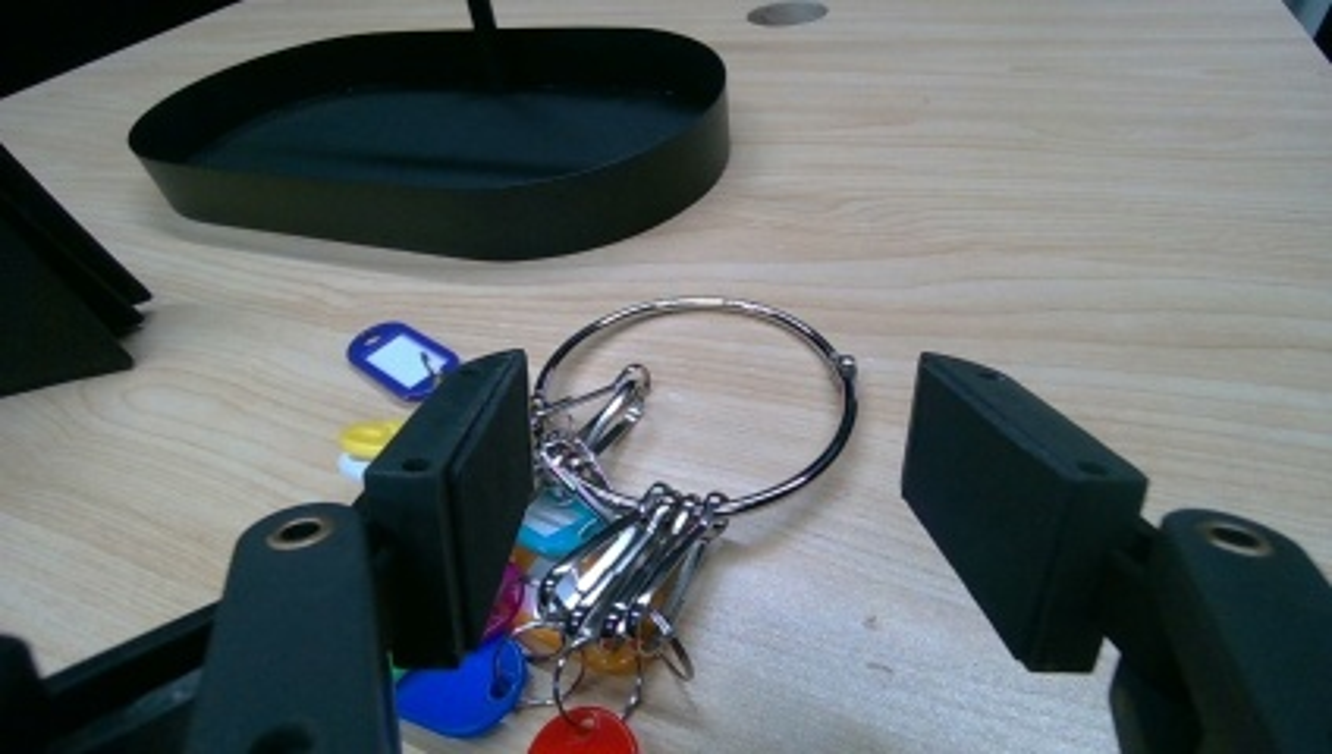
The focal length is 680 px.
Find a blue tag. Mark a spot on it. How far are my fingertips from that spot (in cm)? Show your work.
Where the fingertips would meet: pixel (718, 429), depth ≈ 11.2 cm
Blue tag: pixel (560, 523), depth ≈ 15.1 cm
Ahead = object depth - fingertip depth = 15.1 - 11.2 = 3.9 cm
Right of the fingertips ≈ -3.2 cm
Down from the fingertips ≈ 2.4 cm
Total distance = √(ahead² + right² + down²) = √(3.9² + (-3.2)² + 2.4²) = 5.6 cm
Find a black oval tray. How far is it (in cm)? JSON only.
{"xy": [510, 142], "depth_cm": 32.2}
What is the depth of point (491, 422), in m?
0.084
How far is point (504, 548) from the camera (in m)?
0.087
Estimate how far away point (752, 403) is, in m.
0.184
